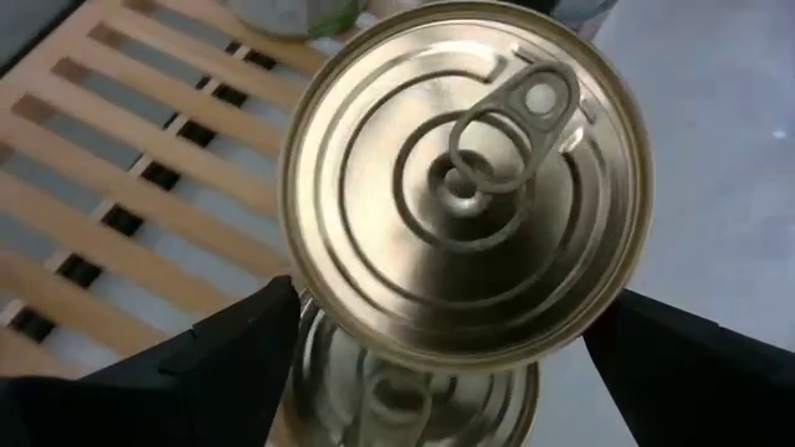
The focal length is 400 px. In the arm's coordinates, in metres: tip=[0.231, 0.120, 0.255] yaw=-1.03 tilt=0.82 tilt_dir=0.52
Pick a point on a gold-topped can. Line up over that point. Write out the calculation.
Gold-topped can: pixel (466, 186)
Spot straight below the gripper: (438, 296)
Gap right in the image ≈ 0.005 m
Gap up in the image ≈ 0.020 m
Image right, in the arm's axes = (cos(yaw), sin(yaw)) = (cos(-1.03), sin(-1.03)) = (0.515, -0.857)
Image up, in the arm's axes = (-sin(yaw), cos(yaw)) = (0.857, 0.515)
Move = gap right × image right + gap up × image up = 0.005 × (0.515, -0.857) + 0.020 × (0.857, 0.515) = (0.020, 0.006) m
Goal = tip + move = (0.231, 0.120) + (0.020, 0.006) = (0.251, 0.126) m
Distance to move = √(0.020² + 0.006²) = 0.021 m
Already lined up (within 0.02 m)? 0.021 ≥ 0.02, so no
